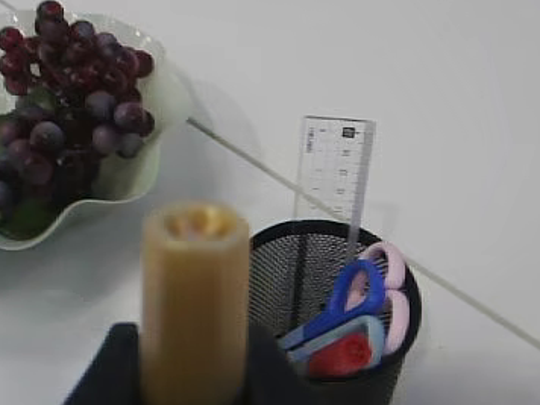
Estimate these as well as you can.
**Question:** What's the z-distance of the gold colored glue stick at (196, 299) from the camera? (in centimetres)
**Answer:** The depth is 8.9 cm.

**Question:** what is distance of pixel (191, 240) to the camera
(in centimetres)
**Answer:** It's roughly 8.9 cm from the lens.

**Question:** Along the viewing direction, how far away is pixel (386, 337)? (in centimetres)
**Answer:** Close to 30.3 cm.

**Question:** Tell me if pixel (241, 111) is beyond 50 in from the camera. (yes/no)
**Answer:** No

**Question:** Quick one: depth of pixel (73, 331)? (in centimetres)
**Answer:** That's 41.5 cm.

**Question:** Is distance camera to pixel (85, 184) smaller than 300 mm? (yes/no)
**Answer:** No

